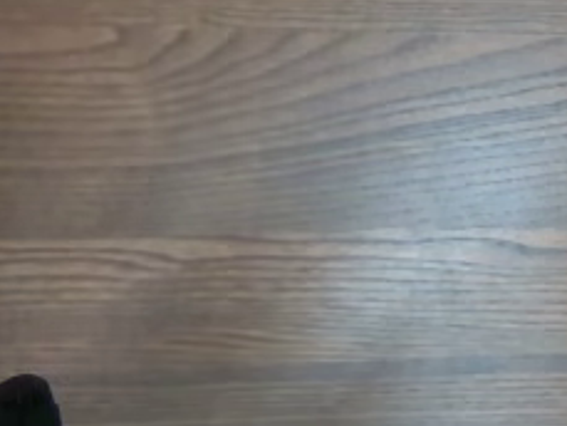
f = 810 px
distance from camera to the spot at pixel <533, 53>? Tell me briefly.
The spot at pixel <533, 53> sits 0.474 m from the camera.
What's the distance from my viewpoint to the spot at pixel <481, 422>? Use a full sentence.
The spot at pixel <481, 422> has a depth from the camera of 0.454 m.
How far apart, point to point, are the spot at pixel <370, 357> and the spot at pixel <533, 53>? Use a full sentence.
The estimated distance from the spot at pixel <533, 53> to the spot at pixel <370, 357> is 0.207 m.
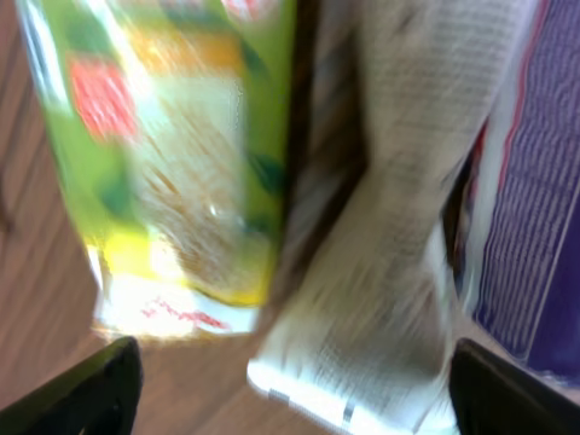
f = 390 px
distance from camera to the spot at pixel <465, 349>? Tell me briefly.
The spot at pixel <465, 349> sits 0.086 m from the camera.
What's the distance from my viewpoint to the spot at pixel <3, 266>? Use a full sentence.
The spot at pixel <3, 266> has a depth from the camera of 0.177 m.
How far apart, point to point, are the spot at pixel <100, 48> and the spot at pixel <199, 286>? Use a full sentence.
The estimated distance from the spot at pixel <199, 286> to the spot at pixel <100, 48> is 0.069 m.
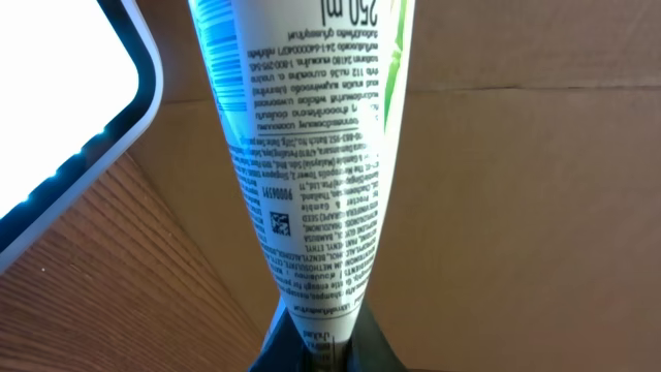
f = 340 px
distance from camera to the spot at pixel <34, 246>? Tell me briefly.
The spot at pixel <34, 246> sits 0.164 m from the camera.
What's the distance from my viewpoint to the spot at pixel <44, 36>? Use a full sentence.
The spot at pixel <44, 36> has a depth from the camera of 0.086 m.
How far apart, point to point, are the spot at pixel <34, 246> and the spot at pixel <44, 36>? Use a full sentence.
The estimated distance from the spot at pixel <44, 36> to the spot at pixel <34, 246> is 0.126 m.
